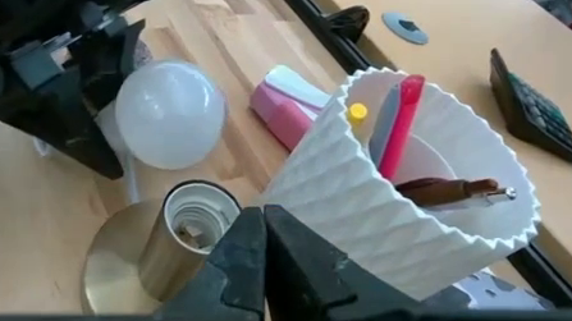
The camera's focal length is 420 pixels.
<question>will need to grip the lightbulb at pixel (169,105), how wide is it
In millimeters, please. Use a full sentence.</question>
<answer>The physical width of the lightbulb at pixel (169,105) comes out to 55 mm.</answer>
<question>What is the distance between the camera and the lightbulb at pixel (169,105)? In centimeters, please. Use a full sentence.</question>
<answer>Along the camera's viewing axis, the lightbulb at pixel (169,105) is 20.2 cm out.</answer>
